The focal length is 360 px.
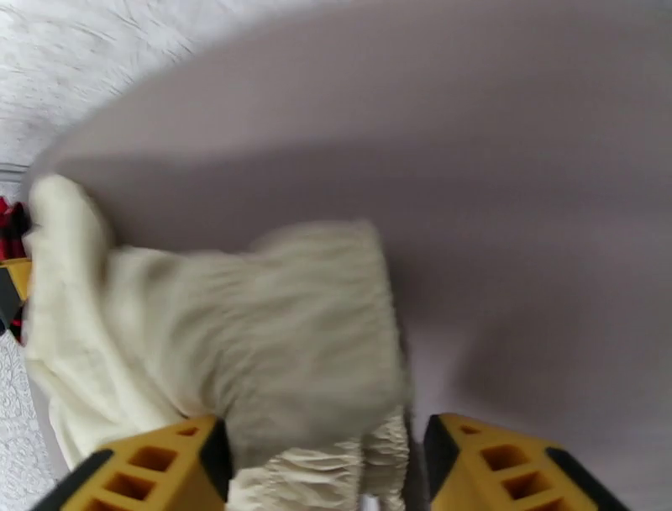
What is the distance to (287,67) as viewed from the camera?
0.429 feet

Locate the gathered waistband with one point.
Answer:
(252, 337)

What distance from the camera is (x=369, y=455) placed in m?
0.11

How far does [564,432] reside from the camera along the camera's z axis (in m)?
0.08

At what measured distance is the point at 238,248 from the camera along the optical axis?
0.466 feet

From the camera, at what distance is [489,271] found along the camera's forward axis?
0.316 feet

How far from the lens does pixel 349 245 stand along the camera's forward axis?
11.5 cm

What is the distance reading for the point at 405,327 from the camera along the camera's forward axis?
0.11 metres

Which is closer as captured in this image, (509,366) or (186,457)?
(186,457)

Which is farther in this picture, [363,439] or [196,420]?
[363,439]

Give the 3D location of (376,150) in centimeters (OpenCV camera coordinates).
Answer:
(1.4, -3.6, 11.3)

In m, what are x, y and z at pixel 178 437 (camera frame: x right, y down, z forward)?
(-0.039, 0.044, 0.072)

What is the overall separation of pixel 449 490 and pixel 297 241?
0.300 feet

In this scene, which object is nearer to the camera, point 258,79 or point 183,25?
point 258,79

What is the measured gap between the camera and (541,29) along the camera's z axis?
8.2 centimetres

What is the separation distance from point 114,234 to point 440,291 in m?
0.20

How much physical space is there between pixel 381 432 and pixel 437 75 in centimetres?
12.1

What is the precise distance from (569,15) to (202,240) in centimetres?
18.0
